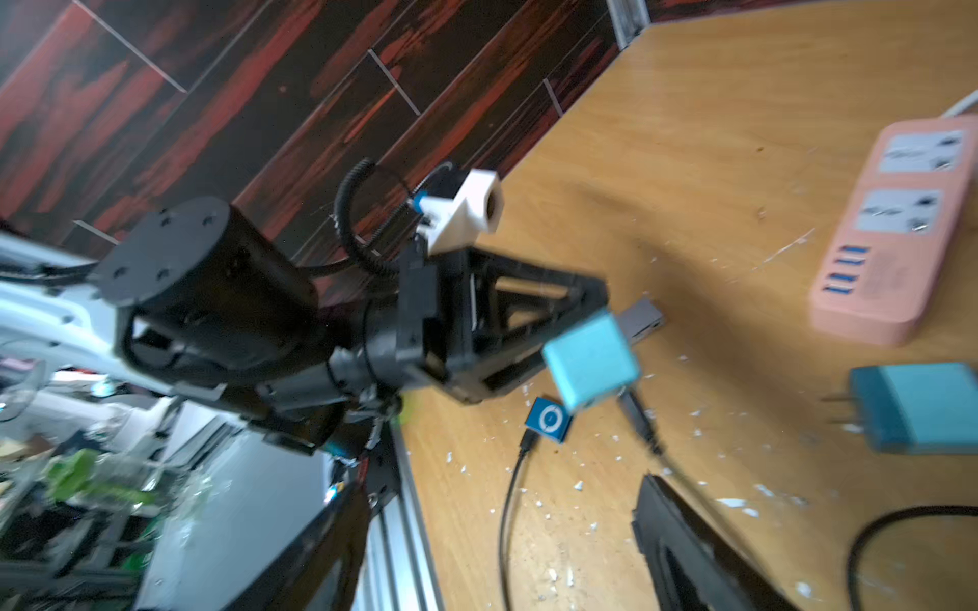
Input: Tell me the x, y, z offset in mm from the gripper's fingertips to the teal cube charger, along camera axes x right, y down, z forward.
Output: (40, -28, 51)
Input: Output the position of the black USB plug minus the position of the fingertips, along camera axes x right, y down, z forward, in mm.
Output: (115, 38, 186)
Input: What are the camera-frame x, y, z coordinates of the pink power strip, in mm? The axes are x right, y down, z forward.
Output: (257, -41, 218)
